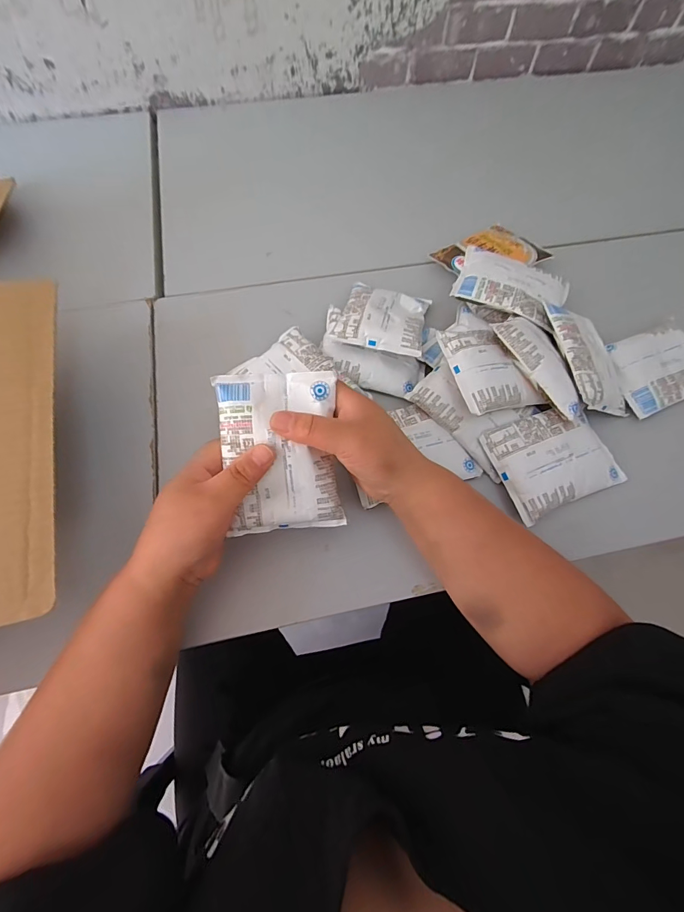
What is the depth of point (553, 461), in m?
0.38
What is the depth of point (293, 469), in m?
0.30
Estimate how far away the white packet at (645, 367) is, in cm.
44.5
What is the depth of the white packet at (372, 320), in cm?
44.4
